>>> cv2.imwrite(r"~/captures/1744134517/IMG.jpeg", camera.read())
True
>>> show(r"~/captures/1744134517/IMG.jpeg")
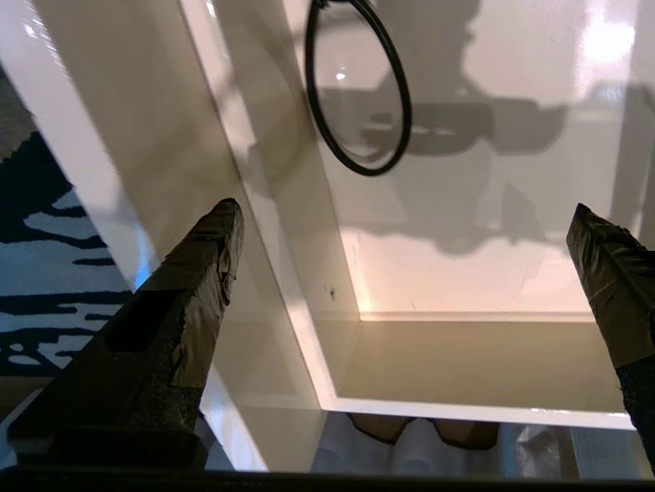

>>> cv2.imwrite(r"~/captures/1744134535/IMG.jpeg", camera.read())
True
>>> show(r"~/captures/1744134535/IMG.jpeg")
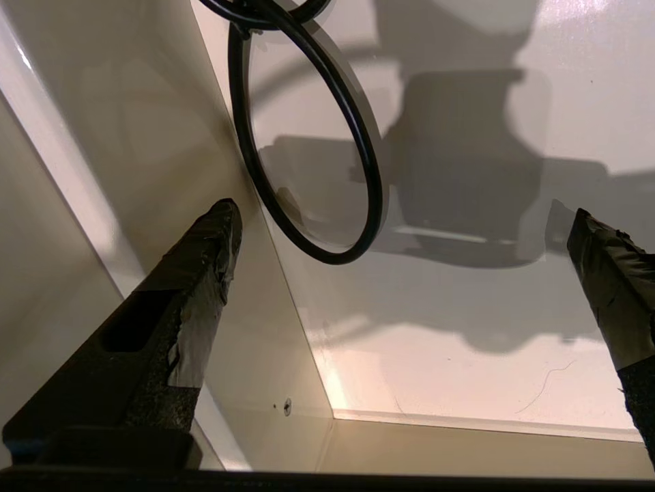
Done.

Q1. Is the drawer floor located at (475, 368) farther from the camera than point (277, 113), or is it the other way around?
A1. the drawer floor located at (475, 368)

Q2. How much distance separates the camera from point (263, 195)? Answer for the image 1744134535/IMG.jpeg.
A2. around 6.8in

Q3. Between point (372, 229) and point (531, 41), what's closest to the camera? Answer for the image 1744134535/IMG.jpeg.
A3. point (531, 41)

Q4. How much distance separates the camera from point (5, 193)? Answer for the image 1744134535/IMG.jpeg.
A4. around 4.1in

